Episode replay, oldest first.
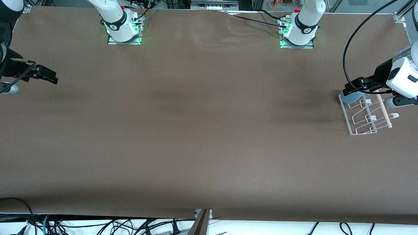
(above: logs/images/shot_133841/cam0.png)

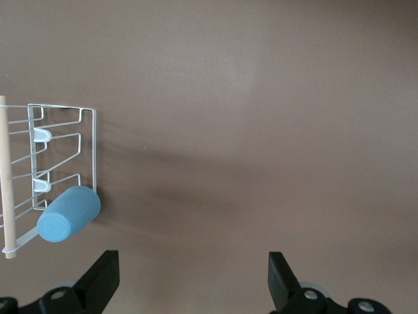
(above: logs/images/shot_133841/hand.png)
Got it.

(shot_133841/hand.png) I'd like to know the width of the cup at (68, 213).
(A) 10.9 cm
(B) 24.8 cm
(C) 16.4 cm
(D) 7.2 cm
(D) 7.2 cm

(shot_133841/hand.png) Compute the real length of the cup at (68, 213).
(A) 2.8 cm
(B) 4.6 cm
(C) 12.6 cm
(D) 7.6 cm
(C) 12.6 cm

